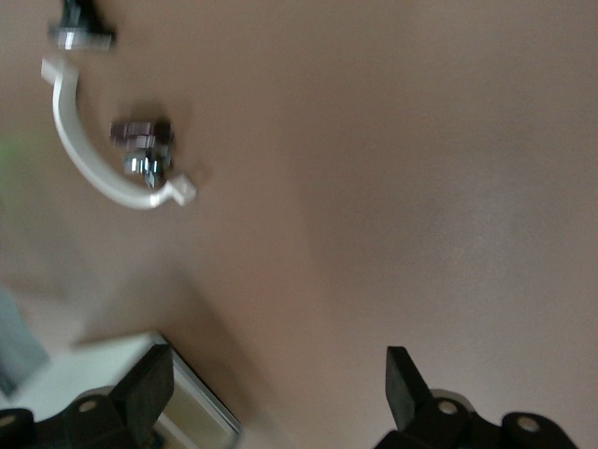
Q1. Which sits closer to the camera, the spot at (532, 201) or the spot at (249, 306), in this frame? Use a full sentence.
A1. Of the two, the spot at (532, 201) and the spot at (249, 306), the one nearest the camera is the spot at (532, 201).

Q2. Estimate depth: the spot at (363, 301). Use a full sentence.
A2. In this image, the depth of the spot at (363, 301) is roughly 412 millimeters.

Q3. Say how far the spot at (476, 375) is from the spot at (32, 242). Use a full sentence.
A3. Going straight from the spot at (476, 375) to the spot at (32, 242) covers 699 millimeters.

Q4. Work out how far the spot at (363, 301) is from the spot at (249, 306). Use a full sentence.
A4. The spot at (363, 301) and the spot at (249, 306) are 163 millimeters apart.

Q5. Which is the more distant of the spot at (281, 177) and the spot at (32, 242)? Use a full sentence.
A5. Comparing how far the spot at (281, 177) and the spot at (32, 242) are from the camera, the farther is the spot at (32, 242).

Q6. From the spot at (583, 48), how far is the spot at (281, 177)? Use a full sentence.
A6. The actual distance between the spot at (583, 48) and the spot at (281, 177) is close to 248 millimeters.

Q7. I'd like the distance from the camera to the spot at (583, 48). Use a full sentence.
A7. As far as I can tell, the spot at (583, 48) is 230 millimeters from the camera.

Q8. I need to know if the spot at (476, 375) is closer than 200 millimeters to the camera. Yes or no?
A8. no

